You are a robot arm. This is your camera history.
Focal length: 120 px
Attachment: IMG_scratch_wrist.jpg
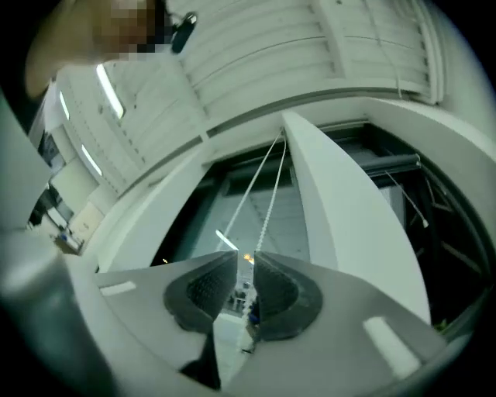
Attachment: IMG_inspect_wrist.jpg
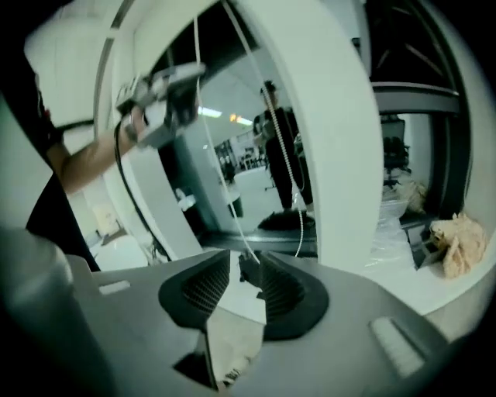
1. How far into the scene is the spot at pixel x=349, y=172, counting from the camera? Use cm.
11.5 cm from the camera.
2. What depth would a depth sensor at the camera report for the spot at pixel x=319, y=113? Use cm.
The depth is 10.6 cm.
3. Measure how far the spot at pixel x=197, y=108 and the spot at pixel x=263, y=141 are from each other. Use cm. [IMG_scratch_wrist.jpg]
Approximately 90.6 cm.
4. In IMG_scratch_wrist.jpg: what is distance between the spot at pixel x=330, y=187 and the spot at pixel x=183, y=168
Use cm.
About 93.8 cm apart.
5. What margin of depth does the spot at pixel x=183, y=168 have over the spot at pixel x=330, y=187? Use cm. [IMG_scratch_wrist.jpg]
Roughly 68.1 cm farther from the camera.
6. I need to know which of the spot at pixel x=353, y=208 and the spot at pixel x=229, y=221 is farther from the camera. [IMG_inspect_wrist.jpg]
The spot at pixel x=229, y=221, it's more distant.
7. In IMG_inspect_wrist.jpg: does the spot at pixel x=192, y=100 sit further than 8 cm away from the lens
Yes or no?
yes
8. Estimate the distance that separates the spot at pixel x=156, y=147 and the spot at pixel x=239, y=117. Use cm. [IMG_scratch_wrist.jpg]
155.0 cm
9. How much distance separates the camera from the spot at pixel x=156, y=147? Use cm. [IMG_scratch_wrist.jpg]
Approximately 164.6 cm.
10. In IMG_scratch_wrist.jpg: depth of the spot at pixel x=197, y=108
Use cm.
I'd estimate 113.3 cm.
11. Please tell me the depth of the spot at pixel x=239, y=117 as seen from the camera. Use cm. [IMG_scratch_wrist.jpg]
Roughly 114.4 cm from the viewpoint.
